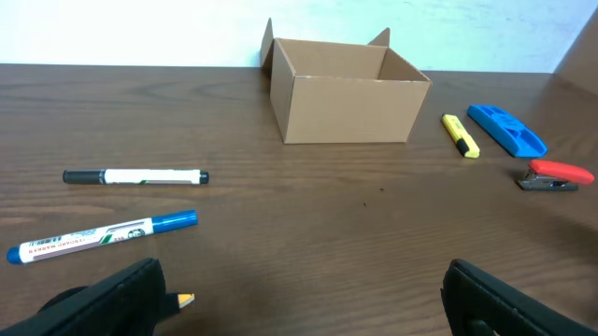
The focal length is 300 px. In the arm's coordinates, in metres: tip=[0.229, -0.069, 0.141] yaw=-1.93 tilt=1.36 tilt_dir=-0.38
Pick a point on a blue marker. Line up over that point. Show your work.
Blue marker: at (42, 248)
Where the gripper would land: below the image
Gap right in the image: about -0.186 m
Gap up in the image: about 0.091 m
Image right, in the arm's axes = (cos(yaw), sin(yaw)) = (cos(-1.93), sin(-1.93)) = (-0.352, -0.936)
Image up, in the arm's axes = (-sin(yaw), cos(yaw)) = (0.936, -0.352)
Move = gap right * image right + gap up * image up = -0.186 * (-0.352, -0.936) + 0.091 * (0.936, -0.352) = (0.151, 0.142) m
Target = tip + move = (0.229, -0.069) + (0.151, 0.142) = (0.380, 0.073) m
Distance to move = sqrt(0.151^2 + 0.142^2) = 0.207 m
Lined up already (within 0.02 m)? 0.207 >= 0.02, so no
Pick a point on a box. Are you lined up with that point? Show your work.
Box: at (349, 90)
Where the gripper would land: below the image
Gap right in the image: about 0.068 m
Gap up in the image: about 0.302 m
Image right, in the arm's axes = (cos(yaw), sin(yaw)) = (cos(-1.93), sin(-1.93)) = (-0.352, -0.936)
Image up, in the arm's axes = (-sin(yaw), cos(yaw)) = (0.936, -0.352)
Move = gap right * image right + gap up * image up = 0.068 * (-0.352, -0.936) + 0.302 * (0.936, -0.352) = (0.259, -0.170) m
Target = tip + move = (0.229, -0.069) + (0.259, -0.170) = (0.488, -0.239) m
Distance to move = sqrt(0.259^2 + (-0.170)^2) = 0.310 m
Lined up (within 0.02 m)? 0.310 >= 0.02, so no
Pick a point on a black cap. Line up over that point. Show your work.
Black cap: at (90, 176)
Where the gripper would land: below the image
Gap right in the image: about -0.196 m
Gap up in the image: about 0.177 m
Image right, in the arm's axes = (cos(yaw), sin(yaw)) = (cos(-1.93), sin(-1.93)) = (-0.352, -0.936)
Image up, in the arm's axes = (-sin(yaw), cos(yaw)) = (0.936, -0.352)
Move = gap right * image right + gap up * image up = -0.196 * (-0.352, -0.936) + 0.177 * (0.936, -0.352) = (0.235, 0.121) m
Target = tip + move = (0.229, -0.069) + (0.235, 0.121) = (0.464, 0.052) m
Distance to move = sqrt(0.235^2 + 0.121^2) = 0.264 m
Lined up already (within 0.02 m)? 0.264 >= 0.02, so no
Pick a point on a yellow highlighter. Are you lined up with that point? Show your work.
Yellow highlighter: at (468, 148)
Where the gripper would land: below the image
Gap right in the image: about 0.269 m
Gap up in the image: about 0.319 m
Image right, in the arm's axes = (cos(yaw), sin(yaw)) = (cos(-1.93), sin(-1.93)) = (-0.352, -0.936)
Image up, in the arm's axes = (-sin(yaw), cos(yaw)) = (0.936, -0.352)
Move = gap right * image right + gap up * image up = 0.269 * (-0.352, -0.936) + 0.319 * (0.936, -0.352) = (0.204, -0.364) m
Target = tip + move = (0.229, -0.069) + (0.204, -0.364) = (0.433, -0.433) m
Distance to move = sqrt(0.204^2 + (-0.364)^2) = 0.417 m
Lined up (within 0.02 m)? 0.417 >= 0.02, so no
